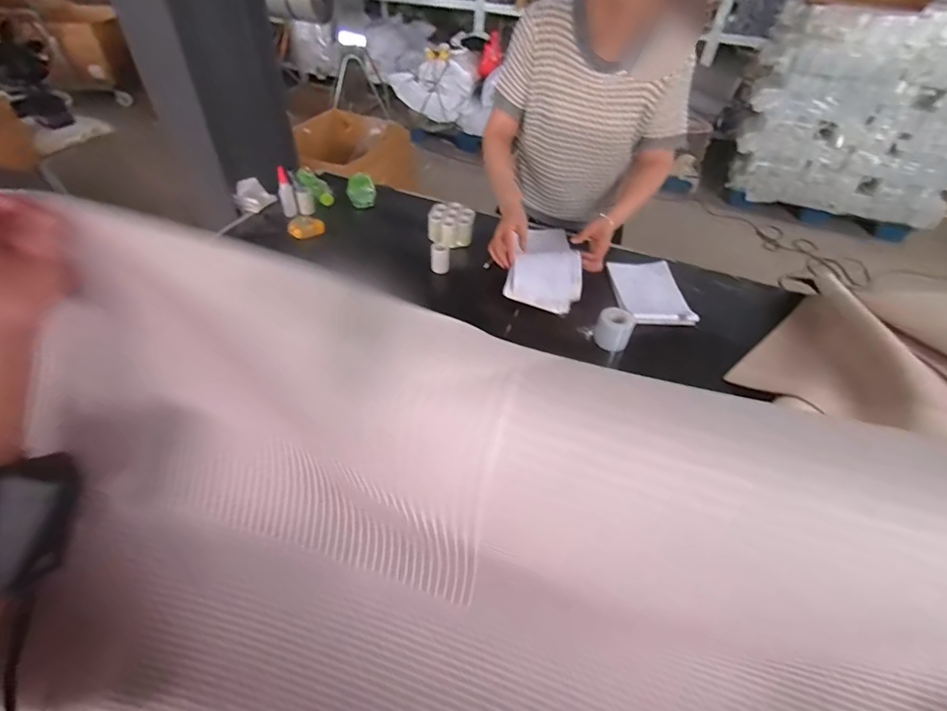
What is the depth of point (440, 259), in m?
1.089
